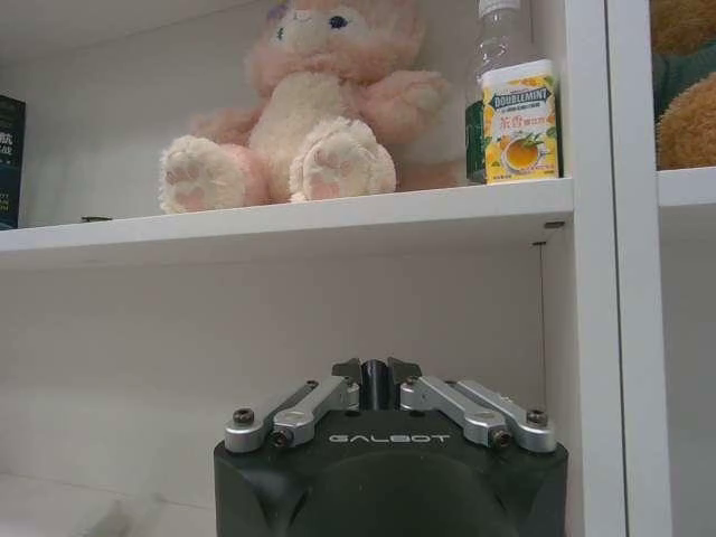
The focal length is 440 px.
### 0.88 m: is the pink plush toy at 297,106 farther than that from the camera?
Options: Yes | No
No

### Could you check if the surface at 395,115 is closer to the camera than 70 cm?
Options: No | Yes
Yes

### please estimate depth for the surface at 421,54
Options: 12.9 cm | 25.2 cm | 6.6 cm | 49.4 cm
49.4 cm

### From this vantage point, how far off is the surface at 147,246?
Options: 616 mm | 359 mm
359 mm

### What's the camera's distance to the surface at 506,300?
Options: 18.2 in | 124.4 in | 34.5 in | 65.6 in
18.2 in

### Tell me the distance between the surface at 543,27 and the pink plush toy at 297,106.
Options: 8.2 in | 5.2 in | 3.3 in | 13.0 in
8.2 in

